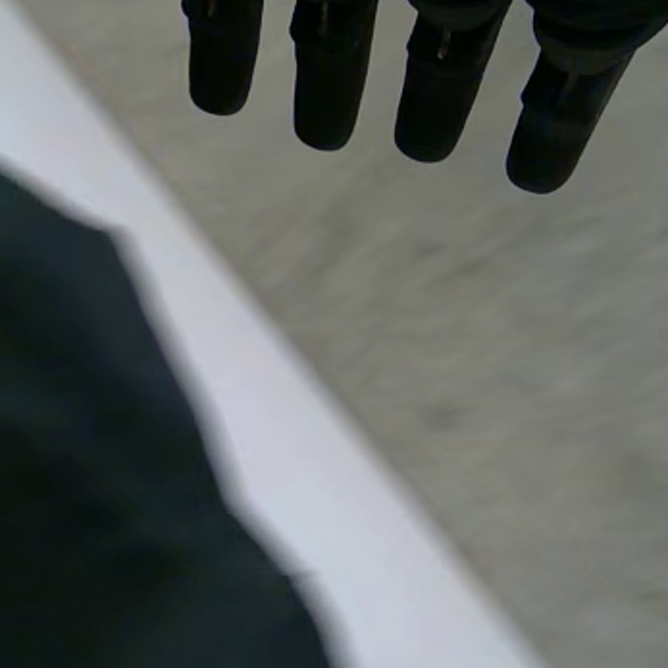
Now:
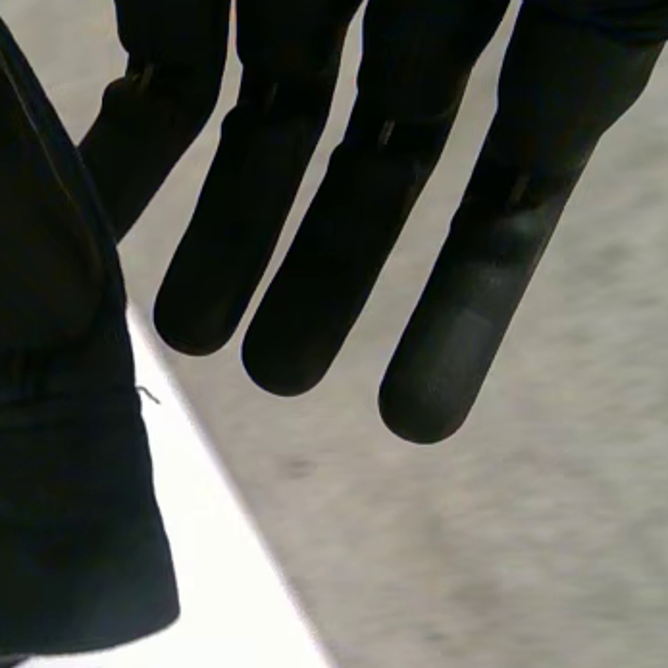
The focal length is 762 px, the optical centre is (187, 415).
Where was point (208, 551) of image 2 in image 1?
[368, 528]
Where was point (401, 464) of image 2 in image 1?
[577, 397]
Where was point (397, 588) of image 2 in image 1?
[594, 542]
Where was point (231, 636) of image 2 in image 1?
[418, 626]
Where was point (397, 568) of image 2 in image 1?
[592, 519]
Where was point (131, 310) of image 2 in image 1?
[219, 267]
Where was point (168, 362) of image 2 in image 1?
[272, 319]
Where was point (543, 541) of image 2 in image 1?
out of view
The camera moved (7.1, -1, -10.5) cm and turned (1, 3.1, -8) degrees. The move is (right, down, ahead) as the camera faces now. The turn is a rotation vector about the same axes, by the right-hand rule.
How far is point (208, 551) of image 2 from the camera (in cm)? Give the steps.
In image 1: (368, 528)
Lens distortion: small
Without the rotation = (368, 528) rotated by (-1, -3.1, 8) degrees = (307, 561)
Shift in x = 307 - 208 = 99 px
Pixels from centre = 307 - 187 = 120 px
Depth = (focal length × move right - pixels from centre × move ahead) / shift = (762 × 7.1 - 120 × (-10.5)) / 99 = (5410.2 - (-1260)) / 99 = 6670.2 / 99 = 67.4 cm
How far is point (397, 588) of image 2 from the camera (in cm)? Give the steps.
In image 1: (594, 542)
Lens distortion: small
Without the rotation = (594, 542) rotated by (-1, -3.1, 8) degrees = (522, 604)
Shift in x = 522 - 397 = 125 px
Pixels from centre = 522 - 187 = 335 px
Depth = (focal length × move right - pixels from centre × move ahead) / shift = (762 × 7.1 - 335 × (-10.5)) / 125 = (5410.2 - (-3517.5)) / 125 = 8927.7 / 125 = 71.4 cm
